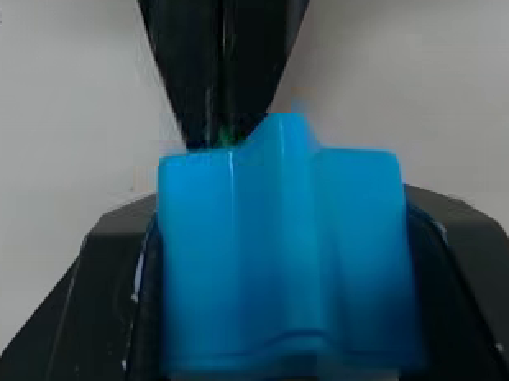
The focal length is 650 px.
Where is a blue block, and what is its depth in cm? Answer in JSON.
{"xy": [283, 227], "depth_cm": 7.2}
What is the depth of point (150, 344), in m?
0.069
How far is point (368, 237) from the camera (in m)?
0.077
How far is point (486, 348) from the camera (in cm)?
6.1
